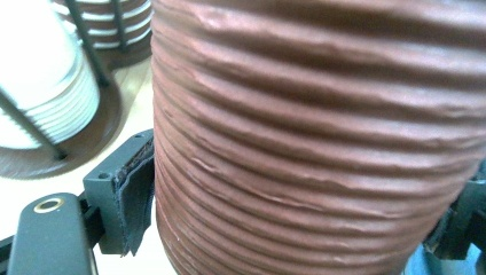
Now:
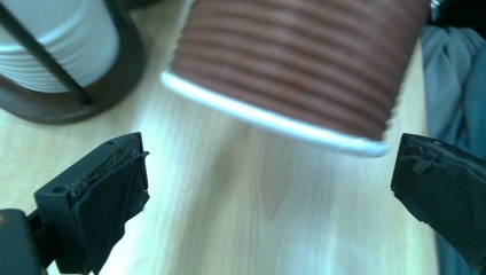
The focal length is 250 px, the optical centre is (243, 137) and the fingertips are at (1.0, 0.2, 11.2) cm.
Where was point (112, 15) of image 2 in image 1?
[96, 76]
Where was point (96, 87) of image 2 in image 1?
[70, 144]
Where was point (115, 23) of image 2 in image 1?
[98, 84]
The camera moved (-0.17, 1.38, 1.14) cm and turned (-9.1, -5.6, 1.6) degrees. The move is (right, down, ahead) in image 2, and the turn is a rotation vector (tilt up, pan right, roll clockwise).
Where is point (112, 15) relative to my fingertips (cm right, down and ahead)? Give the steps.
Same point in image 1: (96, 76)
Lens distortion: small
Corrected for the turn = (96, 76) rotated by (9.1, 5.6, -1.6) degrees = (119, 40)
Parallax in y = 40 − 15 = 25 px
Pixels from centre = 40 − 137 = -97 px
Depth = (focal length × move down − pixels from centre × move ahead) ÷ parallax = (250 × 1.38 − (-97) × 1.14) ÷ 25 = (345 − (-110.58)) ÷ 25 = 455.58 ÷ 25 = 18.2 cm
Right of the camera = (x − centre x) × depth ÷ focal length = (112 − 243) × 18.2 ÷ 250 = -9.5 cm
Down from the camera = (y − centre y) × depth ÷ focal length = (15 − 137) × 18.2 ÷ 250 = -8.9 cm
From the fingertips = (right, down, depth) − fingertips = (-9.5, -8.9, 18.2) − (1.0, 0.2, 11.2) = (-10.5, -9.1, 7.0) cm
Would closing now pinch that exact spot? no
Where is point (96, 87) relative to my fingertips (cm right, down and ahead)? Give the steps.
Same point in image 1: (70, 144)
Lens distortion: small
Corrected for the turn = (70, 144) rotated by (9.1, 5.6, -1.6) degrees = (103, 109)
Parallax in y = 109 − 87 = 22 px
Pixels from centre = 109 − 137 = -28 px
Depth = (focal length × move down − pixels from centre × move ahead) ÷ parallax = (250 × 1.38 − (-28) × 1.14) ÷ 22 = (345 − (-31.92)) ÷ 22 = 376.92 ÷ 22 = 17.1 cm
Right of the camera = (x − centre x) × depth ÷ focal length = (96 − 243) × 17.1 ÷ 250 = -10.1 cm
Down from the camera = (y − centre y) × depth ÷ focal length = (87 − 137) × 17.1 ÷ 250 = -3.4 cm
From the fingertips = (right, down, depth) − fingertips = (-10.1, -3.4, 17.1) − (1.0, 0.2, 11.2) = (-11.1, -3.6, 5.9) cm
Would closing now pinch that exact spot? no
